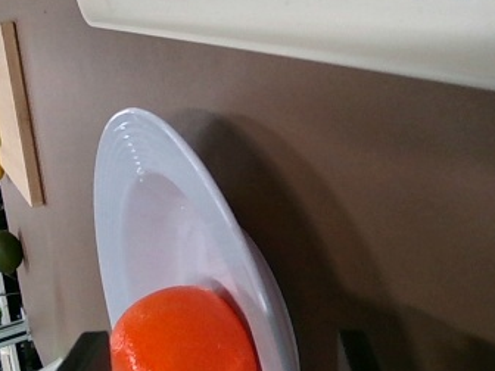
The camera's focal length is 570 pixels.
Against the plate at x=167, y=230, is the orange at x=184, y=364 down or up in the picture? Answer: down
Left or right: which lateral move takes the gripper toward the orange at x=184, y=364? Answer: left
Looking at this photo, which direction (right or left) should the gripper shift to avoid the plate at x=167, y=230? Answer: right
